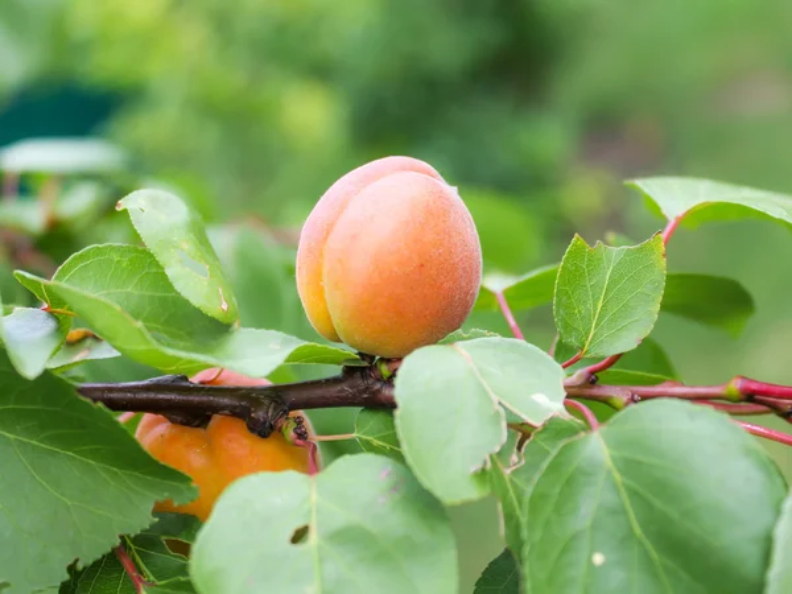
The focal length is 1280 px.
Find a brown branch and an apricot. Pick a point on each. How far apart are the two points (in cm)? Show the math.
Brown branch: at (243, 399), depth: about 31.2 cm
Apricot: at (390, 258), depth: about 29.5 cm
Gap across the image: about 4.9 cm
Depth gap = 31.2 - 29.5 = 1.7 cm
Distance = sqrt(gap across the image^2 + depth gap^2) = sqrt(4.9^2 + 1.7^2) = 5.2 cm
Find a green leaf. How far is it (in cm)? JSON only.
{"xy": [164, 317], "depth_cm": 31.4}
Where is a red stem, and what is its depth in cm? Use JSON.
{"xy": [738, 408], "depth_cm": 31.6}
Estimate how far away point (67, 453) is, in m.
0.294
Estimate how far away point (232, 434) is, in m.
0.318
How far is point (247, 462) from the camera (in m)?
0.315
